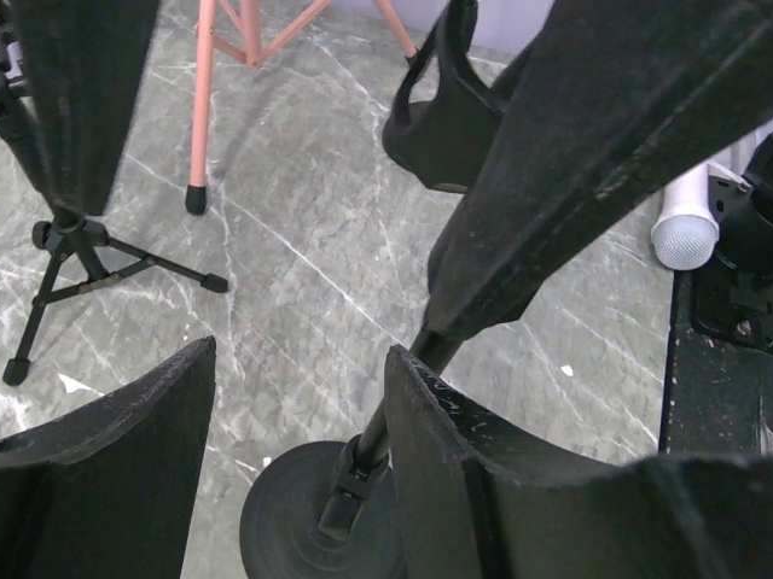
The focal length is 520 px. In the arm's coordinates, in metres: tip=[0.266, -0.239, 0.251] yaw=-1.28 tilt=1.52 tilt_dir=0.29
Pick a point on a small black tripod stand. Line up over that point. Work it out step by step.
Small black tripod stand: pixel (71, 235)
Where the gripper would land: (312, 531)
Gap right in the picture ≈ -0.173 m
Gap up in the picture ≈ 0.177 m
Picture right, in the arm's axes = (cos(yaw), sin(yaw)) = (cos(-1.28), sin(-1.28)) = (0.287, -0.958)
Picture up, in the arm's axes = (-sin(yaw), cos(yaw)) = (0.958, 0.287)
Move = gap right × picture right + gap up × picture up = -0.173 × (0.287, -0.958) + 0.177 × (0.958, 0.287) = (0.120, 0.217) m
Goal = tip + move = (0.266, -0.239) + (0.120, 0.217) = (0.386, -0.022) m
Distance to move = √(0.120² + 0.217²) = 0.248 m
Lined up before moving (within 0.02 m)? 0.248 ≥ 0.02, so no
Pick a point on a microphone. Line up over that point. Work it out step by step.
Microphone: pixel (686, 232)
Where the gripper would land: (312, 531)
Gap right in the picture ≈ 0.319 m
Gap up in the picture ≈ 0.235 m
Picture right, in the arm's axes = (cos(yaw), sin(yaw)) = (cos(-1.28), sin(-1.28)) = (0.287, -0.958)
Picture up, in the arm's axes = (-sin(yaw), cos(yaw)) = (0.958, 0.287)
Move = gap right × picture right + gap up × picture up = 0.319 × (0.287, -0.958) + 0.235 × (0.958, 0.287) = (0.317, -0.238) m
Goal = tip + move = (0.266, -0.239) + (0.317, -0.238) = (0.583, -0.477) m
Distance to move = √(0.317² + (-0.238)²) = 0.396 m
Lined up before moving (within 0.02 m)? 0.396 ≥ 0.02, so no
